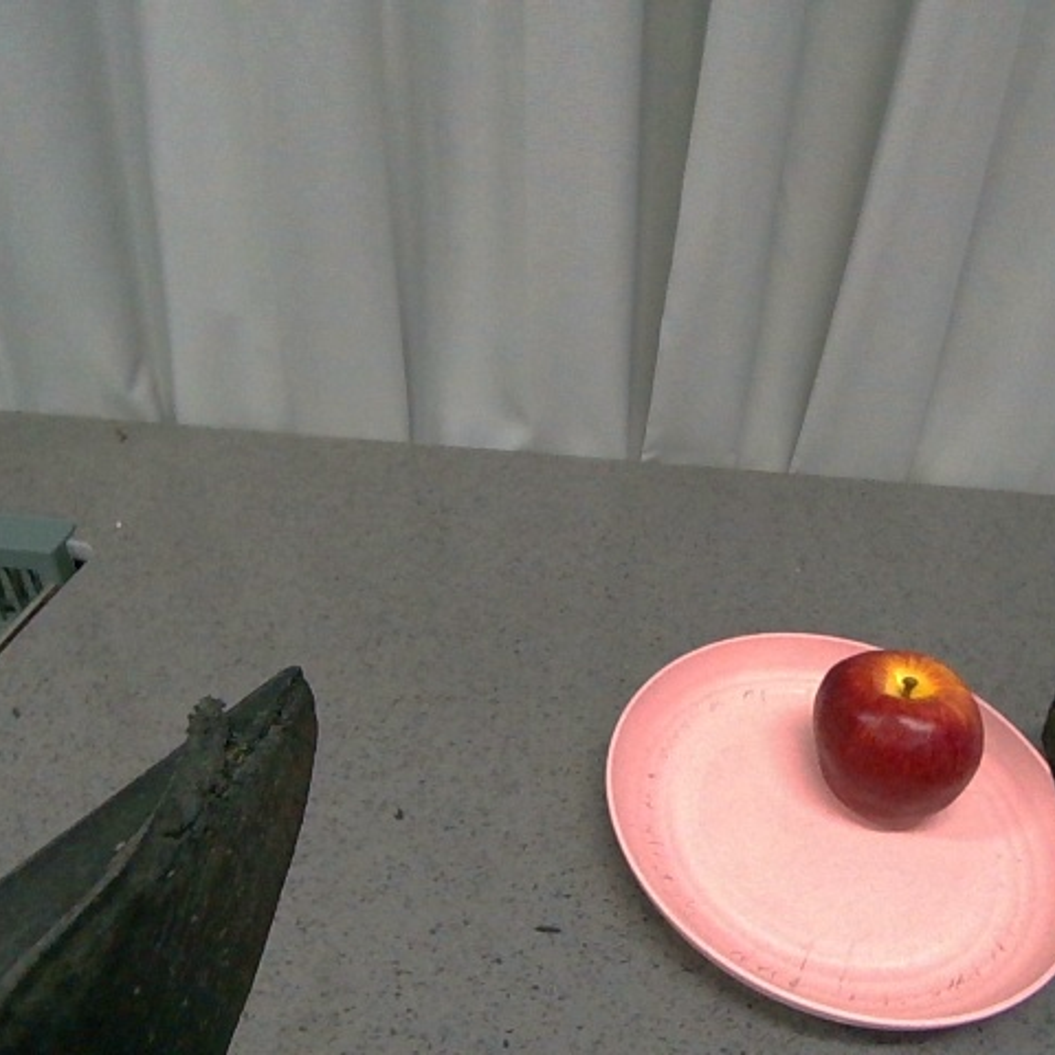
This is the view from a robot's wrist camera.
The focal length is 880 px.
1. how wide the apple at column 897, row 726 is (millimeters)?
76 millimeters.
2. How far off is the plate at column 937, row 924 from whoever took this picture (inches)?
15 inches.
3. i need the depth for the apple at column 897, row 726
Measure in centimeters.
40 centimeters.
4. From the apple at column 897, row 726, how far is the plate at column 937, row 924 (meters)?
0.09 meters.
